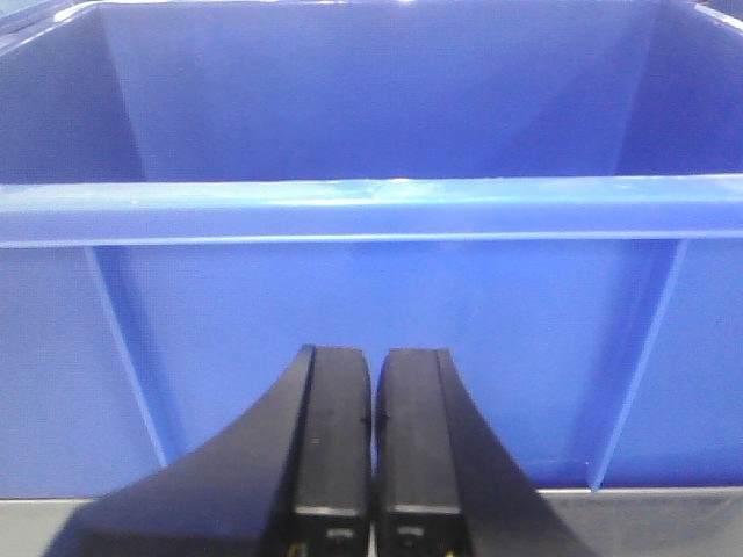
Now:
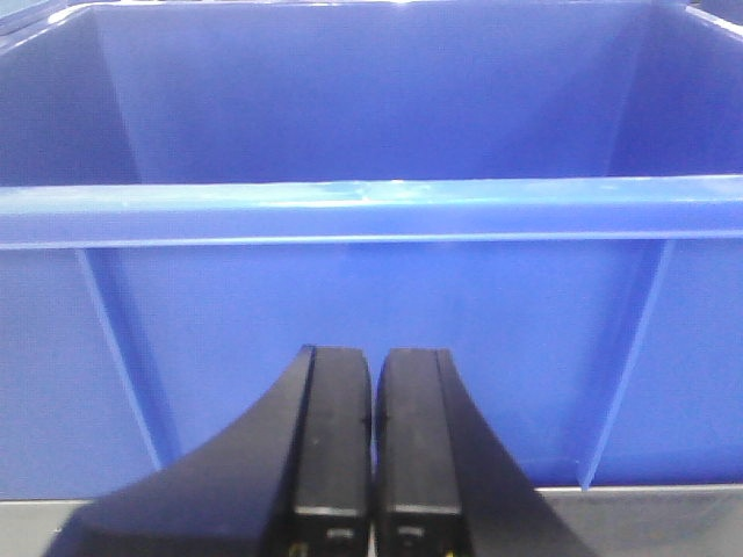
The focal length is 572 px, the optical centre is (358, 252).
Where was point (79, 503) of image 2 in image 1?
[81, 502]
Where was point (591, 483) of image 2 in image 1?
[601, 484]
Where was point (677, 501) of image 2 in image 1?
[685, 503]
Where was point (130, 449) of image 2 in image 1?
[135, 448]
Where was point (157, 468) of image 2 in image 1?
[162, 466]
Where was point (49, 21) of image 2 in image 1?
[55, 19]
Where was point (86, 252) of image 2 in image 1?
[93, 250]
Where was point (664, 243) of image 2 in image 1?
[677, 243]
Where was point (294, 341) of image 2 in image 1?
[300, 341]
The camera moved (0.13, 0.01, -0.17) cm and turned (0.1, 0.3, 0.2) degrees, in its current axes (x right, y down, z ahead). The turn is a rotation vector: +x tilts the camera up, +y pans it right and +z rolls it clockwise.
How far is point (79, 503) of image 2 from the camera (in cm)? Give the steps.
Same point in image 1: (81, 502)
Lens distortion: small
With the camera's turn undone = (81, 502) rotated by (-0.1, -0.3, -0.2) degrees = (78, 505)
Parallax in y = 505 - 503 = 2 px, too small to triangulate
Depth by eye: about 28.1 cm
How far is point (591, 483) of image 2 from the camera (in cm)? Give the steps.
Same point in image 1: (601, 484)
Lens distortion: small
With the camera's turn undone = (601, 484) rotated by (-0.1, -0.3, -0.2) degrees = (598, 484)
Parallax in x = 598 - 591 = 7 px, too small to triangulate
Depth by eye: about 27.3 cm
